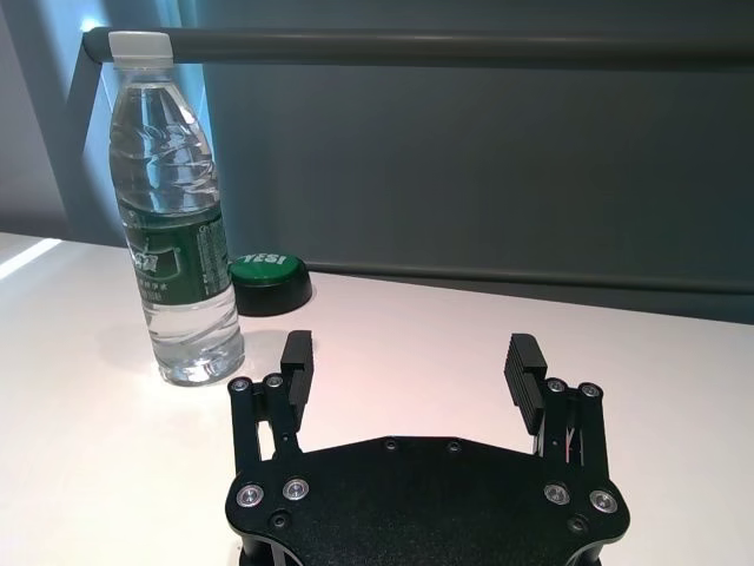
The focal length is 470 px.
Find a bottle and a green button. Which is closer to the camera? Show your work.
Bottle: at (163, 173), depth ≈ 25.8 cm
Green button: at (257, 268), depth ≈ 42.6 cm
Compare the depths: 25.8 < 42.6
Closer: bottle
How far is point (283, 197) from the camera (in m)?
0.988
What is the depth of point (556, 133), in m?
0.854
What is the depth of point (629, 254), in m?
0.938
